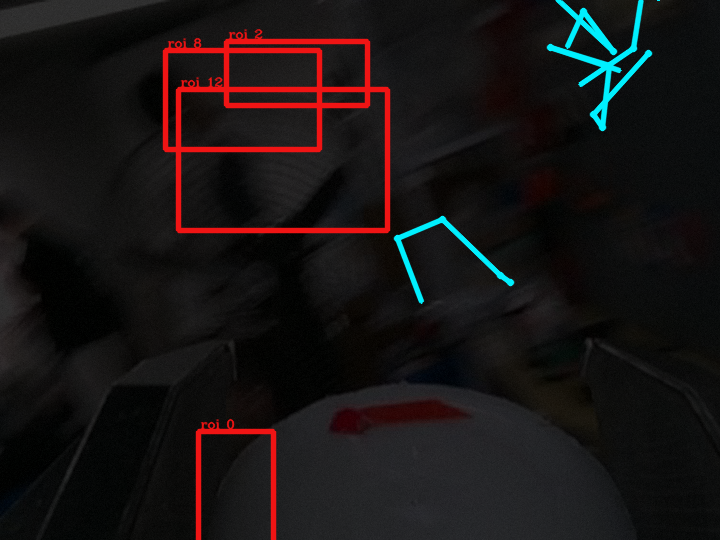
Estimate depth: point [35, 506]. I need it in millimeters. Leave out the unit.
63
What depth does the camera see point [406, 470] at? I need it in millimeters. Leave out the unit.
85
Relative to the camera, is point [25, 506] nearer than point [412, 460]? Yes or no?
yes
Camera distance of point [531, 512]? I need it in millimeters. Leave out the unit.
79
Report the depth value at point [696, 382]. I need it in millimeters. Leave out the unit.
75
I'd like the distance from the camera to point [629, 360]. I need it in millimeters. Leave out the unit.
87
